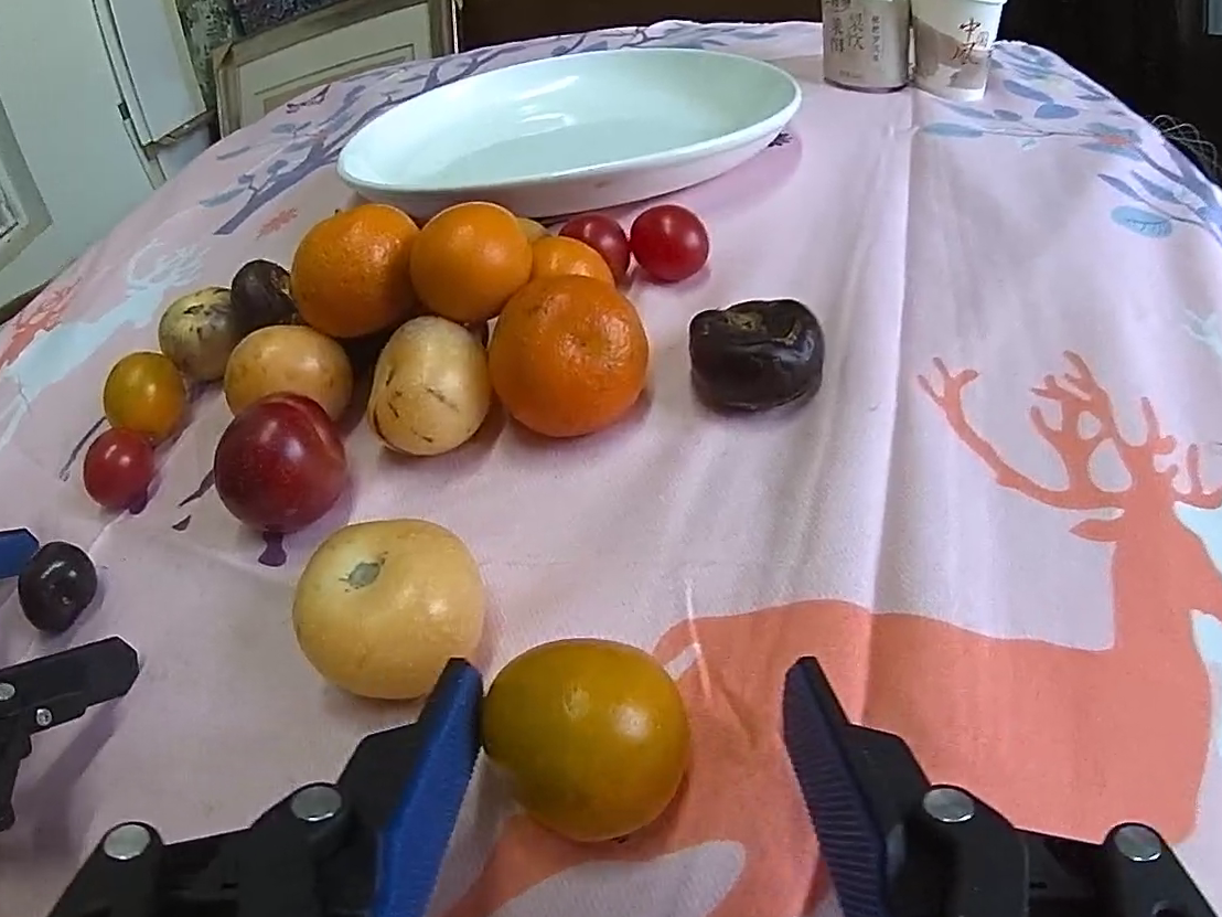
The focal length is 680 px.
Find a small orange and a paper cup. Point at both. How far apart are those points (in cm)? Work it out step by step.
Small orange: pixel (567, 343), depth ≈ 17.5 cm
Paper cup: pixel (953, 14), depth ≈ 33.1 cm
Difference in the image plane ≈ 36.6 cm
Depth difference = 33.1 - 17.5 = 15.6 cm
Straight-line distance = sqrt(difference in the image plane^2 + depth difference^2) = sqrt(36.6^2 + 15.6^2) = 39.8 cm
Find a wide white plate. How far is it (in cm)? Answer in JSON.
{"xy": [629, 124], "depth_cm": 36.5}
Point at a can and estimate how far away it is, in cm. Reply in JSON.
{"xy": [861, 4], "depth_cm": 35.6}
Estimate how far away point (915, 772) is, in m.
0.082
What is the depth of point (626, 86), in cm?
40.0
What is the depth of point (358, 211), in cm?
19.1
